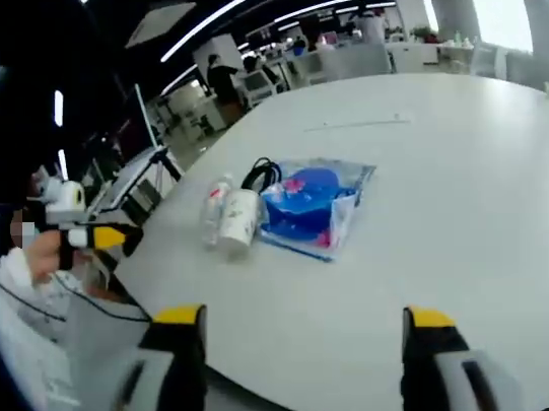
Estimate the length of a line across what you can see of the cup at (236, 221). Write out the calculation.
True span ≈ 5.0 cm
Opposite edges: (222, 218), (255, 226)
Span in the image = √((255 - 222)² + (226 - 218)²) = 34 px
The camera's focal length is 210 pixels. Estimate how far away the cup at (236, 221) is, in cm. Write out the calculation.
Depth = focal length · true span / span in the image = 210 · 5.0 / 34 = 30.9 cm
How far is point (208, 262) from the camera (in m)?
0.34
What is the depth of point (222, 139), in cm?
82.6
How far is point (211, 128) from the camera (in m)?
4.04
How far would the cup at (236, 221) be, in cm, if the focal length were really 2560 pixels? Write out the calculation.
Depth = focal length · true span / span in the image = 2560 · 5.0 / 34 = 376.5 cm
